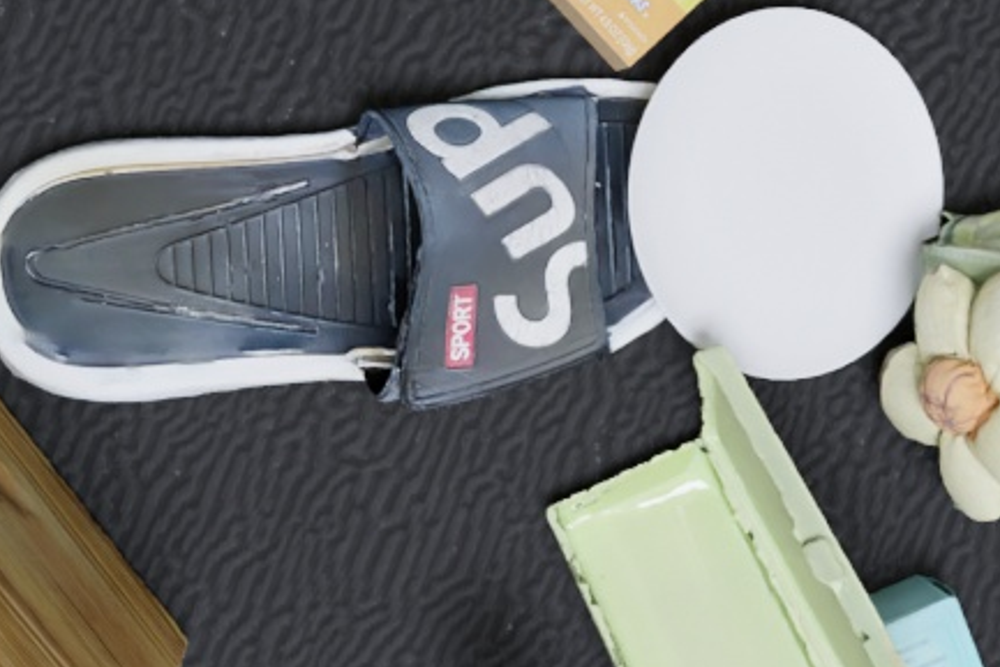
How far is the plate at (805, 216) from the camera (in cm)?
77.4
